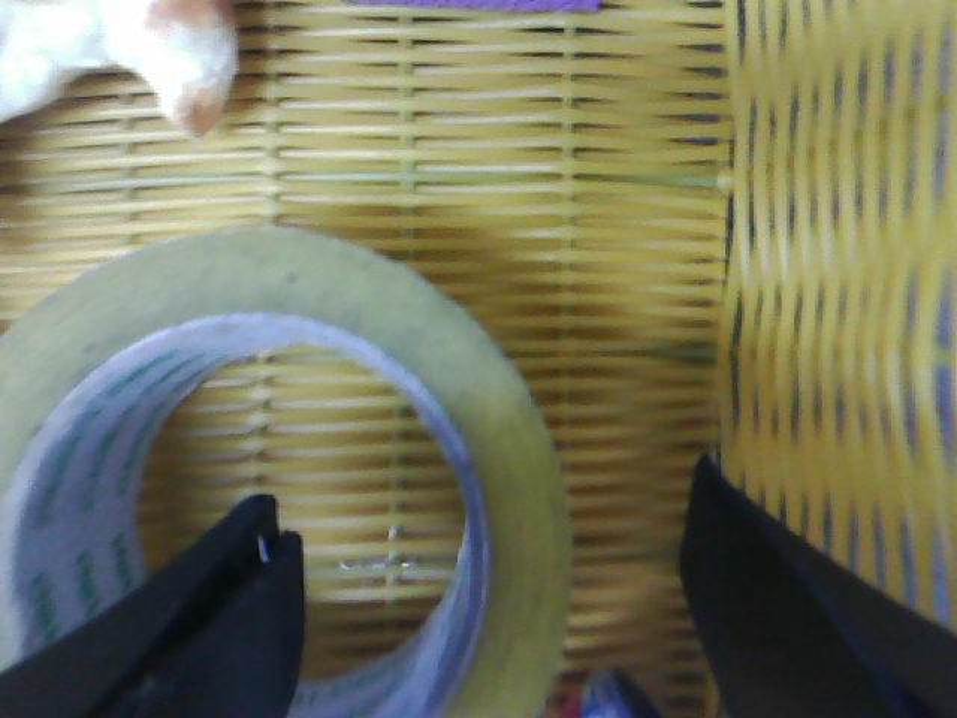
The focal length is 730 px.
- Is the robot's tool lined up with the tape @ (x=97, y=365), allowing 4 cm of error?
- No
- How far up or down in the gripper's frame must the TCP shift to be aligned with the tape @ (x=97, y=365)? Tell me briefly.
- You'd move 2.3 cm up.
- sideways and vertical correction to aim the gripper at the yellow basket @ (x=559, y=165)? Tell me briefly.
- You'd go 1.7 cm to the right and 4.8 cm up.
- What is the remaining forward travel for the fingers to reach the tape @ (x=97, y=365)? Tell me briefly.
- About 1.8 cm along the axis.
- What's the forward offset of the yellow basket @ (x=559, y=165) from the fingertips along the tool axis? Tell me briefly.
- Approximately 8.3 cm.
